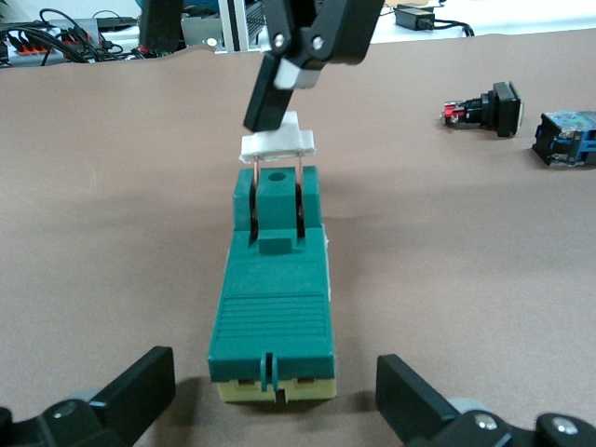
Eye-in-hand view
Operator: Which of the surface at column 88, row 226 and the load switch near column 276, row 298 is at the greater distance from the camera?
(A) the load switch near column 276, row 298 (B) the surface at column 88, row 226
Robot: B
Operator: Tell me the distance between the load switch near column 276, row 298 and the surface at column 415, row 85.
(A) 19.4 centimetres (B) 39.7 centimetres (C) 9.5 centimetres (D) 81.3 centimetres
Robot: B
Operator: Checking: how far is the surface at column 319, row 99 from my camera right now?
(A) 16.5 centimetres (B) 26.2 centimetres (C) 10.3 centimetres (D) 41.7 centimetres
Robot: D
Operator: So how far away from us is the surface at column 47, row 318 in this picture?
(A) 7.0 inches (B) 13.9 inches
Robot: A
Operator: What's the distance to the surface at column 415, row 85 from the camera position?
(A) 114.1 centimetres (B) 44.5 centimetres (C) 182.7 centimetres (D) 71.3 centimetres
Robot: B
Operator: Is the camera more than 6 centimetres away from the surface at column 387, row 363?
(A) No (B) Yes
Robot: B
